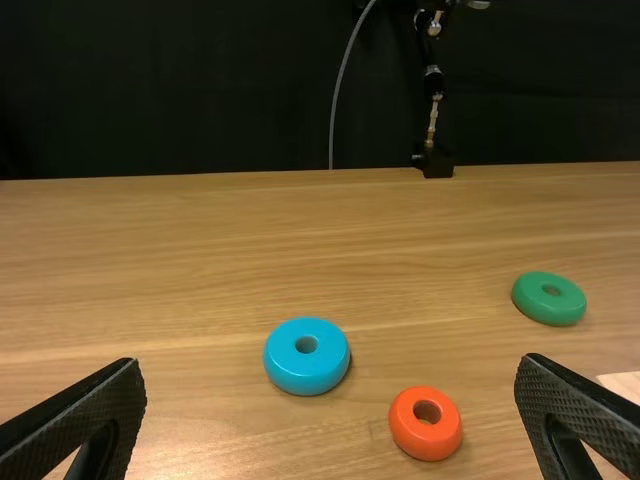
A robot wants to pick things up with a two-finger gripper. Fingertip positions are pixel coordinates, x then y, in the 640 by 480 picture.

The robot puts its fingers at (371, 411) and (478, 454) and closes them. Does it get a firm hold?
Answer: Yes

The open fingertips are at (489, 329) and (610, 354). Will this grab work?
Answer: No

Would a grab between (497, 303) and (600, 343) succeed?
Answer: No

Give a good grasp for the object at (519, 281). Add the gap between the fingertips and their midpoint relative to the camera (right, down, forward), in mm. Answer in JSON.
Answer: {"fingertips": [[500, 286], [596, 323]], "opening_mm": 79, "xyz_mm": [196, 58, 343]}

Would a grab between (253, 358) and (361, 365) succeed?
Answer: Yes

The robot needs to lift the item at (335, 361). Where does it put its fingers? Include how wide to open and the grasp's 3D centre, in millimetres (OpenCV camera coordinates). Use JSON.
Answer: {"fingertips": [[250, 361], [363, 361]], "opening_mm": 81, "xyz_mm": [-12, 89, 281]}

